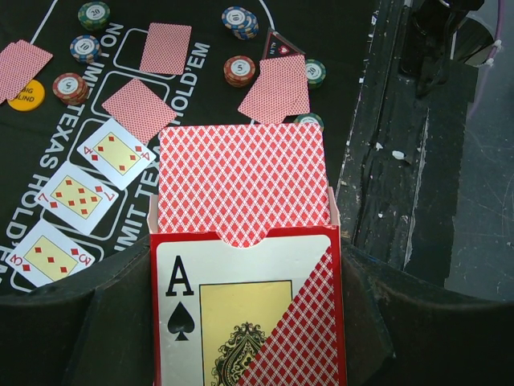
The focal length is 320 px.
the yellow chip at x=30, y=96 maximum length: 47mm
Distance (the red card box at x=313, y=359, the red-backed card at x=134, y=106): 450mm
